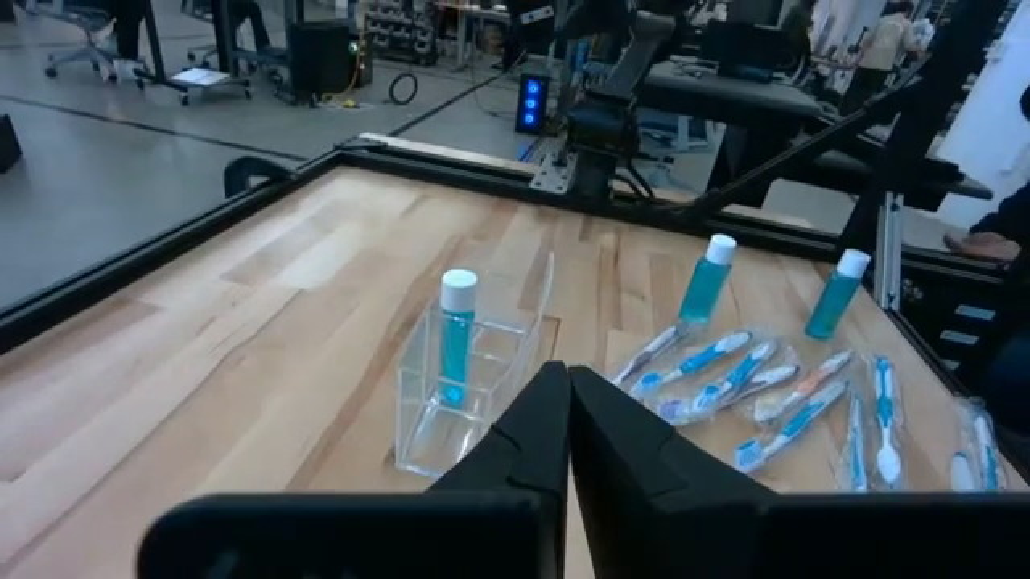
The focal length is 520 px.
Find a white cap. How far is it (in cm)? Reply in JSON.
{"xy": [459, 280], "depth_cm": 33.3}
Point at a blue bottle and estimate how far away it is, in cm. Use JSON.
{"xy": [845, 280], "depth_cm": 49.3}
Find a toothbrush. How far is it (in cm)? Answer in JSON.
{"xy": [752, 457], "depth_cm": 35.8}
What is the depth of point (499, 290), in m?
0.51
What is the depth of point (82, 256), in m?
1.75
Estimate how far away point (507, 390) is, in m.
0.38
